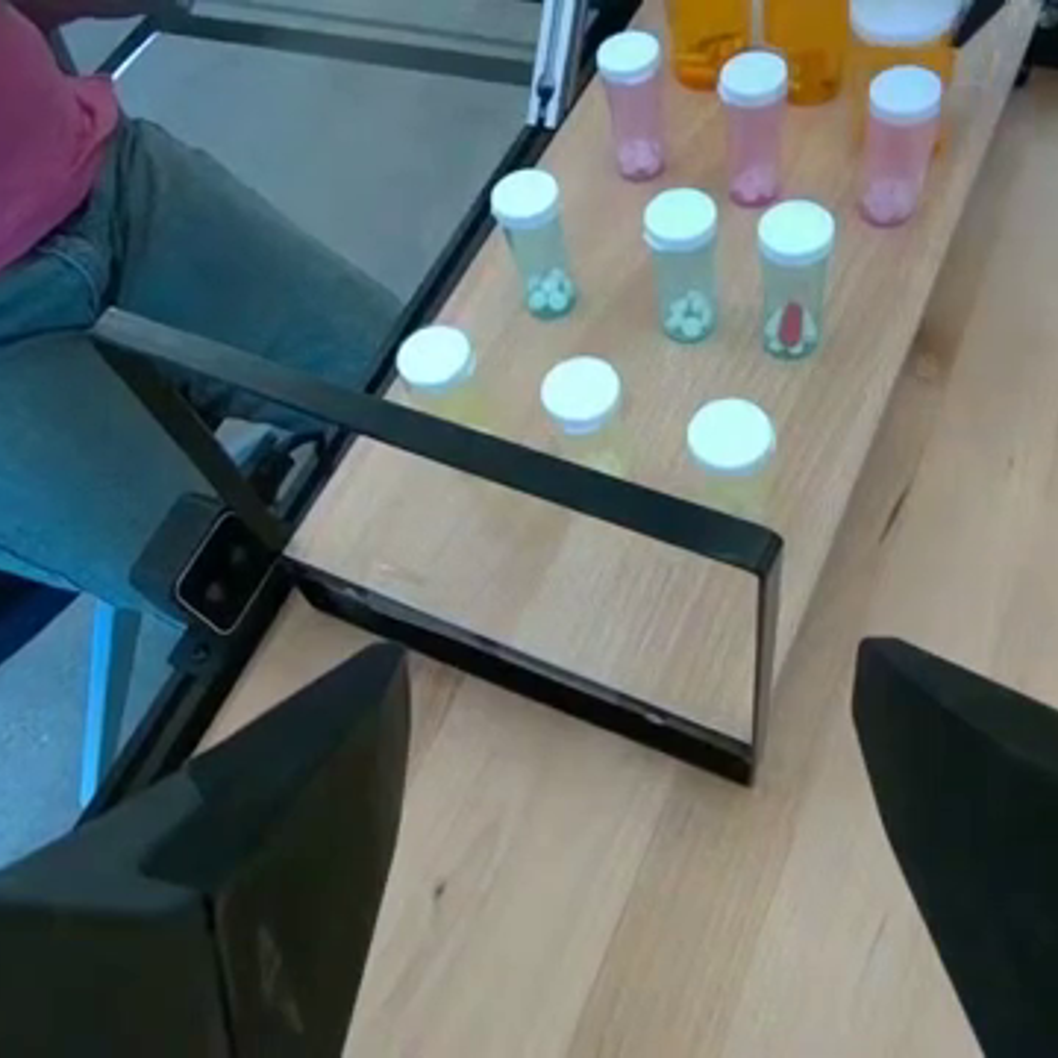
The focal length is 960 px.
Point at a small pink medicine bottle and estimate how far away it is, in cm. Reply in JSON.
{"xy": [906, 89], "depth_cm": 36.3}
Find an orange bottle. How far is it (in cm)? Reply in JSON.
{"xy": [697, 54], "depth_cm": 46.6}
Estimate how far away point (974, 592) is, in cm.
37.5
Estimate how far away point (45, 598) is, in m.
0.808
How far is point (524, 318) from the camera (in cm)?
42.3
